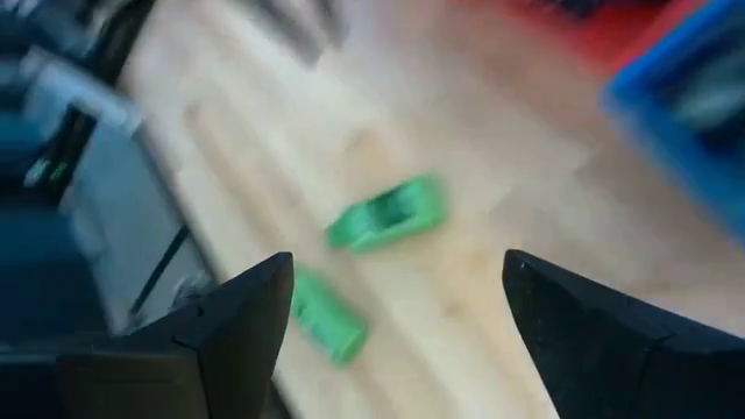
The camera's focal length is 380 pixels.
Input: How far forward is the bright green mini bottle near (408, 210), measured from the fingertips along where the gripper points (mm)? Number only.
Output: 152
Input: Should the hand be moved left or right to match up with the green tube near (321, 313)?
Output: left
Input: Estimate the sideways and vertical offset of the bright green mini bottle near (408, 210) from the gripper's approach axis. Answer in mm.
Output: 16 right, then 39 down
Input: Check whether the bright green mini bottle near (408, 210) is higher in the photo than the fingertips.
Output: yes
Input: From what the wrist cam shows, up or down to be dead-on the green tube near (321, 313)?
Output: down
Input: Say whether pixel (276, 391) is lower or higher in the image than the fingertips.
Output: lower
